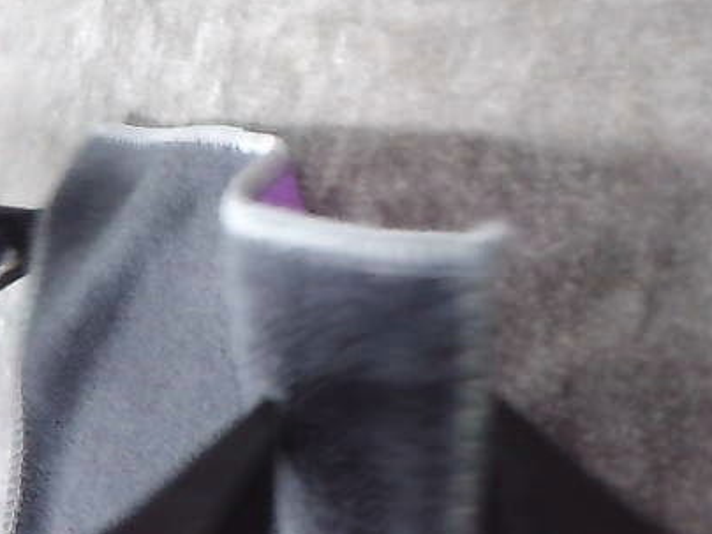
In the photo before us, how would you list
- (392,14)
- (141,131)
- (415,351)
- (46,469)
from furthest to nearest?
1. (46,469)
2. (141,131)
3. (392,14)
4. (415,351)

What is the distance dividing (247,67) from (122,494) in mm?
133

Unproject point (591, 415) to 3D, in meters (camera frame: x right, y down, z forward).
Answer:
(0.036, 0.022, 0.122)

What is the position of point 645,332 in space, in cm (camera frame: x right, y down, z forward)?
(4.2, 0.9, 11.6)

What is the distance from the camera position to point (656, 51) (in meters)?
0.119

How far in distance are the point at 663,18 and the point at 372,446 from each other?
7.9 cm

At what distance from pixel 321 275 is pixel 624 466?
0.173 ft

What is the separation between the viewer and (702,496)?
0.107 metres

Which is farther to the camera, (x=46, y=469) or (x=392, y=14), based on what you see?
(x=46, y=469)

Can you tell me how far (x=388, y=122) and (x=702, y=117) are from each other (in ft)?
0.230

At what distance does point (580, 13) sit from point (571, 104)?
1.6cm

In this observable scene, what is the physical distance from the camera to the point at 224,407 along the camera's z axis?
0.671 feet

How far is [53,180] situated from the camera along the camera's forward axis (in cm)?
33.5

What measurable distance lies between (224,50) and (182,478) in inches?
6.21

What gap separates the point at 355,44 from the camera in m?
0.179

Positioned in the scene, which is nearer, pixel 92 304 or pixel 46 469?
pixel 92 304

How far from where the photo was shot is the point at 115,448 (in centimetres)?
25.5

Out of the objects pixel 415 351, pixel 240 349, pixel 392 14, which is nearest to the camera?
pixel 415 351

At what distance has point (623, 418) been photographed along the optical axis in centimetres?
11.7

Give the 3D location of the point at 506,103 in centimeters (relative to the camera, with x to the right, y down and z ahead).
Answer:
(2.7, -2.9, 14.1)

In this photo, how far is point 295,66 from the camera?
19.8cm

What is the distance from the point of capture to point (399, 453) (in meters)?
0.125

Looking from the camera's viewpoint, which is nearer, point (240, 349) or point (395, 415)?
point (395, 415)
